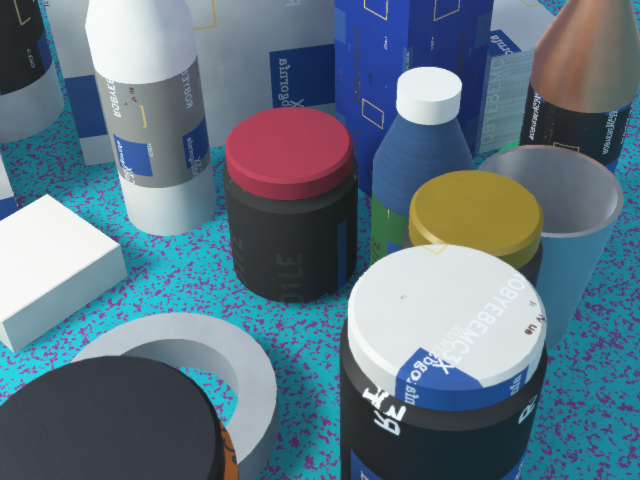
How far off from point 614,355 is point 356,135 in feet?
0.691

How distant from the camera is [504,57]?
0.566 m

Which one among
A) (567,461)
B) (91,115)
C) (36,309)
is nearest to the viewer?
(567,461)

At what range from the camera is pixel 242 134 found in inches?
18.74

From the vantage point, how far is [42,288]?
0.485 meters

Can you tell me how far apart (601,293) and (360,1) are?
0.224 m

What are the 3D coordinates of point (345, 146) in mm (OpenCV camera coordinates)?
(14, -51, 466)

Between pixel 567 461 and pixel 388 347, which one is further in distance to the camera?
pixel 567 461

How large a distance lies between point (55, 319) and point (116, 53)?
157 mm

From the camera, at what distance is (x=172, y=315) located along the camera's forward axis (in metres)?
0.473

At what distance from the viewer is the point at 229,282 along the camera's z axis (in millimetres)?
525

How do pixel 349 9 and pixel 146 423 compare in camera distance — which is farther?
pixel 349 9

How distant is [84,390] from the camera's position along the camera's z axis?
29.4cm

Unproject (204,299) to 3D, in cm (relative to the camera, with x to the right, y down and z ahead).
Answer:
(-6.9, 3.6, 51.5)

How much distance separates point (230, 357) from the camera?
0.450 m

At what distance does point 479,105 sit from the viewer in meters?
0.555

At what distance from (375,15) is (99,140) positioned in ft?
0.740
